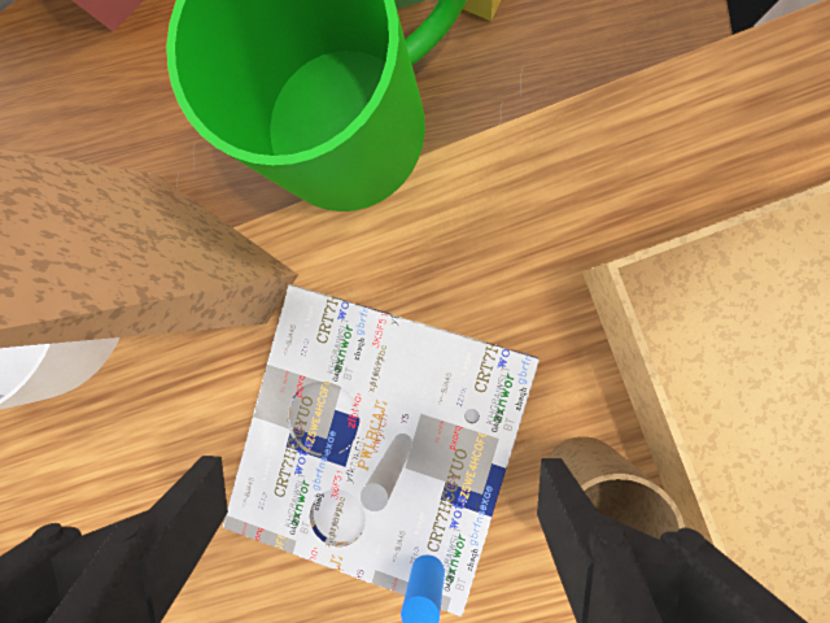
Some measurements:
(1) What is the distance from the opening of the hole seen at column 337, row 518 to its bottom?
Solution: 0.5 centimetres
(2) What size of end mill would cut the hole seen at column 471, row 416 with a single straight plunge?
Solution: 0.7 centimetres
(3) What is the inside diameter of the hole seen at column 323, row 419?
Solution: 3.5 centimetres
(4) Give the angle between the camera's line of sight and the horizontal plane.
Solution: 82°
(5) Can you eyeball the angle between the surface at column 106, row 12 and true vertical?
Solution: 0°
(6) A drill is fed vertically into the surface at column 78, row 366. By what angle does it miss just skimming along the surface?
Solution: 1°
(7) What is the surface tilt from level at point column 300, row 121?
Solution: 0°
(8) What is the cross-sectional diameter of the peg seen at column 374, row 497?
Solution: 0.9 centimetres
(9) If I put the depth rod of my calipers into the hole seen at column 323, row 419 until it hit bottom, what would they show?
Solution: 0.3 centimetres
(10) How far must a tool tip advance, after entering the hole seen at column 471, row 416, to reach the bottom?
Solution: 0.3 centimetres
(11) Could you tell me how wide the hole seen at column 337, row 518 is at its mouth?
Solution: 2.7 centimetres
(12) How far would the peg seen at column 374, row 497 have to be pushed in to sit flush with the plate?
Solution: 6.0 centimetres
